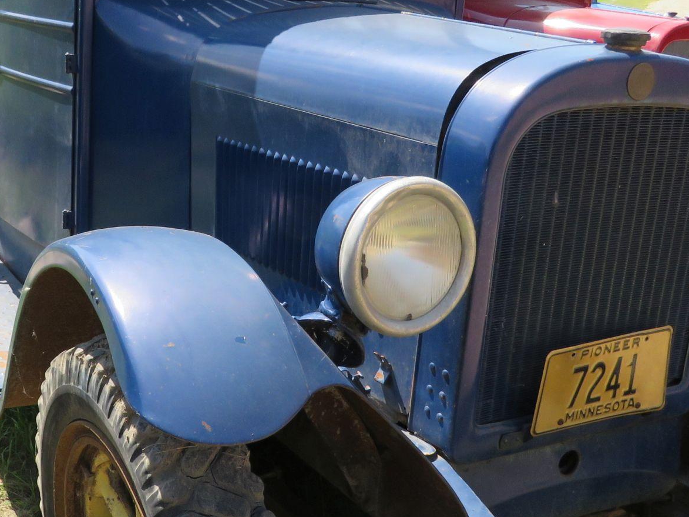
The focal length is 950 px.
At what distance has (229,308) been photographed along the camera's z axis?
5.75 feet

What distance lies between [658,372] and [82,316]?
1.39 m

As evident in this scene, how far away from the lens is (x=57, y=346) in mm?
2361

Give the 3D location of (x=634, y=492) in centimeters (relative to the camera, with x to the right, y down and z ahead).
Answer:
(68, 55, 235)

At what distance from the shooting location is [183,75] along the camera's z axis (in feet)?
8.57

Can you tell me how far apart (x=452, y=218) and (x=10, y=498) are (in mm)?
1928

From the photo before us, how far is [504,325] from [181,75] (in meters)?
1.18

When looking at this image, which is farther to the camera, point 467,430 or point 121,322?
point 467,430

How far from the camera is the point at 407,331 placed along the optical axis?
179 centimetres

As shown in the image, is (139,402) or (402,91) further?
(402,91)

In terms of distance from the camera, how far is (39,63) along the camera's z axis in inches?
118

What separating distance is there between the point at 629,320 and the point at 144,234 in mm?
1110

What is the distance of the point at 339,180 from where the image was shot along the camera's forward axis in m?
2.19

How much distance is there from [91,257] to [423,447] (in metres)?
0.79

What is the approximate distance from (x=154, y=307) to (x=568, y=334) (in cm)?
93

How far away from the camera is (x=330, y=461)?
6.92ft

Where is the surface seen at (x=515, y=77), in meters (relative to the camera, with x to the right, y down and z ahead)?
(0.33, -0.36, 1.89)

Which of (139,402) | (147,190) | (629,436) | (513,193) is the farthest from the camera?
(147,190)

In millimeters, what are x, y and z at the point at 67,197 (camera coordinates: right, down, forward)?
(-893, -197, 2966)

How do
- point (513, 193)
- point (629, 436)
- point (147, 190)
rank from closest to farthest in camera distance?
point (513, 193) < point (629, 436) < point (147, 190)

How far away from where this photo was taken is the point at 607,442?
7.51ft

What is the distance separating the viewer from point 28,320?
2.29 meters

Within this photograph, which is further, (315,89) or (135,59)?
(135,59)
